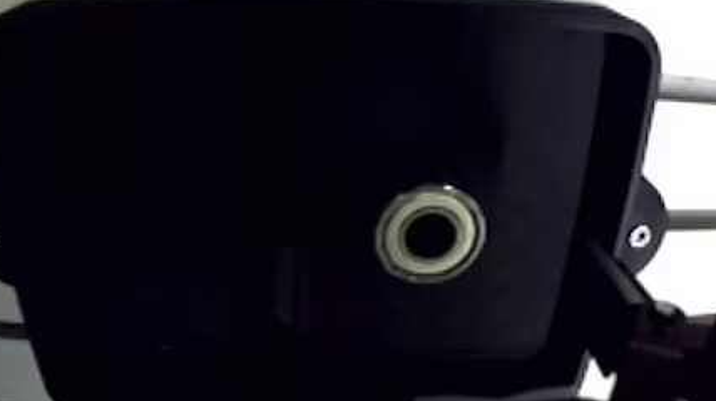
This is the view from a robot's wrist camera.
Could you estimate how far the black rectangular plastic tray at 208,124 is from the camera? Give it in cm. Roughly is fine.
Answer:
Roughly 18 cm.
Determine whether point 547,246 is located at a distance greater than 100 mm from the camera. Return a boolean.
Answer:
true
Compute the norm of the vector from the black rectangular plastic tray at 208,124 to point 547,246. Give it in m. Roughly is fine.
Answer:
0.11 m
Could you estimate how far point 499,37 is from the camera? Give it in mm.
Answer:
Roughly 172 mm.
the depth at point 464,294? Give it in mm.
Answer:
208 mm, roughly.
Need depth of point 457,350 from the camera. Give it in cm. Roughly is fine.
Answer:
The camera is 22 cm from point 457,350.
